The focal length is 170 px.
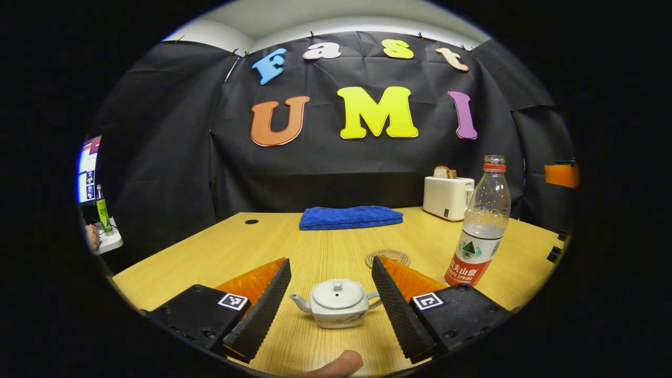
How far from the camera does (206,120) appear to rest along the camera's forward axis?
0.632m

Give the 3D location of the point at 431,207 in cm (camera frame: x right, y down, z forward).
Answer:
(36.6, 7.0, 55.7)

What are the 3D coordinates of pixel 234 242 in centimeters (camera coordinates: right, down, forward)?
(-26.7, 15.9, 37.4)

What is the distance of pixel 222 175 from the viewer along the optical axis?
72.6cm

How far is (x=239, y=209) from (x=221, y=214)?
0.120 meters

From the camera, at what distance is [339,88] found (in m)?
0.656

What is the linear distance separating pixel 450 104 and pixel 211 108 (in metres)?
1.286

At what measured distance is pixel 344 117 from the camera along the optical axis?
66.6cm

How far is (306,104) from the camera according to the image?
691 mm

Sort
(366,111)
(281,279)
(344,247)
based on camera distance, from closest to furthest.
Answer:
(281,279) → (344,247) → (366,111)

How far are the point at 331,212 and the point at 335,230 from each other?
0.100 meters

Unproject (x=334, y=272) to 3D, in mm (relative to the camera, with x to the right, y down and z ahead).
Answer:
(-1, 168, 270)

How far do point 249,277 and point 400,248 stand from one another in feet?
1.099

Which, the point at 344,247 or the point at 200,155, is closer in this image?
the point at 344,247

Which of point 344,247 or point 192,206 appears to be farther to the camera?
point 192,206

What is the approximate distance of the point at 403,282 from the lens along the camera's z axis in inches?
3.60

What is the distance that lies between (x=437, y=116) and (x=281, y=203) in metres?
0.851

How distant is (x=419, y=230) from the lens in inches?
17.09

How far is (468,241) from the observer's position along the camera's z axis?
14.5 centimetres

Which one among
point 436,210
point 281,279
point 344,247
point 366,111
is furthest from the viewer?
point 366,111

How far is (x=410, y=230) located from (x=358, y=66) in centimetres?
89.6

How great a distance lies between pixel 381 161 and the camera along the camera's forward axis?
653 mm
